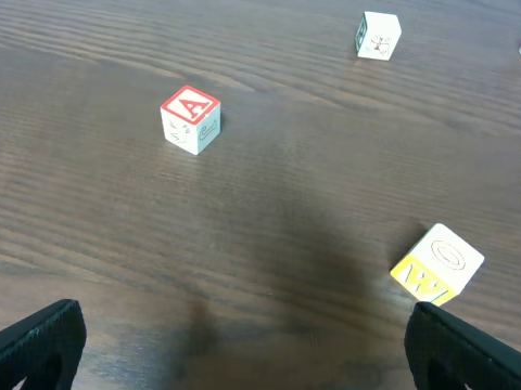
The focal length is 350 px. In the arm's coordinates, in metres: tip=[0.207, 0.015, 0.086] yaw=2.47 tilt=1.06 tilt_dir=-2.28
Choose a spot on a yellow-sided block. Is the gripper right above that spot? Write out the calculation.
Yellow-sided block: pixel (429, 288)
Spot straight below the gripper: (225, 373)
Gap right in the picture ~ 0.109 m
Gap up in the picture ~ 0.041 m
Picture right, in the arm's axes = (cos(yaw), sin(yaw)) = (cos(2.47), sin(2.47)) = (-0.783, 0.622)
Picture up, in the arm's axes = (-sin(yaw), cos(yaw)) = (-0.622, -0.783)
Move = gap right * picture right + gap up * picture up = 0.109 * (-0.783, 0.622) + 0.041 * (-0.622, -0.783) = (-0.111, 0.036) m
Target = tip + move = (0.207, 0.015) + (-0.111, 0.036) = (0.096, 0.051) m
Length of the move = sqrt((-0.111)**2 + 0.036**2) = 0.117 m
Lined up (within 0.02 m)? 0.117 >= 0.02, so no
